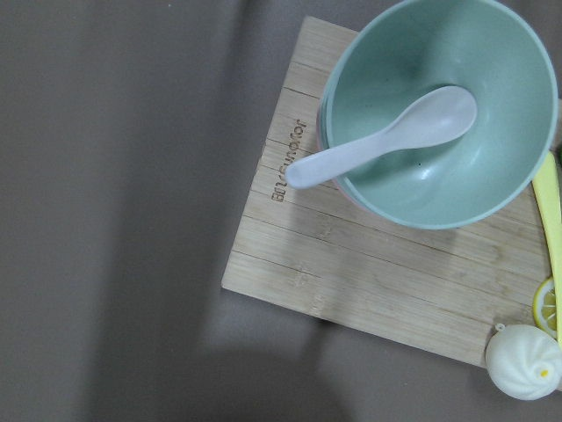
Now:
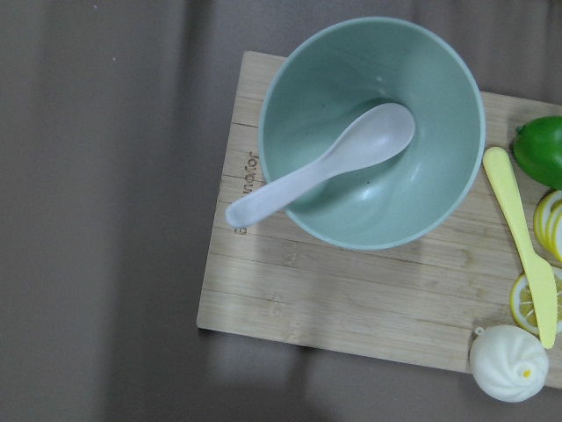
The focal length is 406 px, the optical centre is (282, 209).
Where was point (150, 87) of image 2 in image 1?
[204, 40]
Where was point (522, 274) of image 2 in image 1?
[550, 278]
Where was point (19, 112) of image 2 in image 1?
[67, 46]
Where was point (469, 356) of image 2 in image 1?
[485, 351]
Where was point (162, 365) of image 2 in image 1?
[181, 320]
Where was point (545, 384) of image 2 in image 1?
[557, 387]
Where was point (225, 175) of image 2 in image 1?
[269, 139]
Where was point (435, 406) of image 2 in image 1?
[444, 395]
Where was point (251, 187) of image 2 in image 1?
[294, 155]
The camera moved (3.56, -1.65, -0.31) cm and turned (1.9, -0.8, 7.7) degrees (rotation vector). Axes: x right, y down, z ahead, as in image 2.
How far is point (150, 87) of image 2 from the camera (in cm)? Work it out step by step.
Same point in image 1: (204, 40)
Lens distortion: small
With the camera's turn undone = (204, 40) rotated by (-1.9, 0.8, -7.7) degrees = (190, 67)
Parallax in x = 190 − 150 = 40 px
Pixels from centre = 190 − 282 = -92 px
Depth = (focal length × move right − pixels from centre × move ahead) ÷ parallax = (406 × 3.56 − (-92) × (-0.31)) ÷ 40 = (1445.36 − 28.52) ÷ 40 = 1416.84 ÷ 40 = 35.4 cm
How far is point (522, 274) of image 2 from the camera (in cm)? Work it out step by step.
Same point in image 1: (550, 278)
Lens distortion: small
With the camera's turn undone = (550, 278) rotated by (-1.9, 0.8, -7.7) degrees = (567, 255)
Parallax in x = 567 − 522 = 45 px
Pixels from centre = 567 − 282 = 285 px
Depth = (focal length × move right − pixels from centre × move ahead) ÷ parallax = (406 × 3.56 − 285 × (-0.31)) ÷ 45 = (1445.36 − (-88.35)) ÷ 45 = 1533.71 ÷ 45 = 34.1 cm
